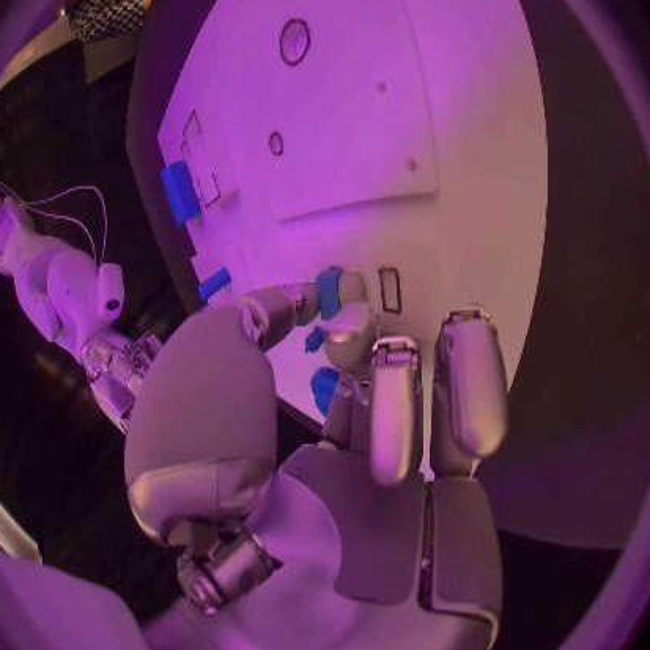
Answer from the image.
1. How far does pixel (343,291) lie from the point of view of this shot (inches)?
4.9 inches
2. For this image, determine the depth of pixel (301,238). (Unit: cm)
14.3 centimeters
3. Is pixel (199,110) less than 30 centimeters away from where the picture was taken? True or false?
true
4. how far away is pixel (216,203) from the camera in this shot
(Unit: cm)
15.6 centimeters
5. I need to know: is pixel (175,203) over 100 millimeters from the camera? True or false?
true
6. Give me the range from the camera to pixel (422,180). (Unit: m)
0.083 meters
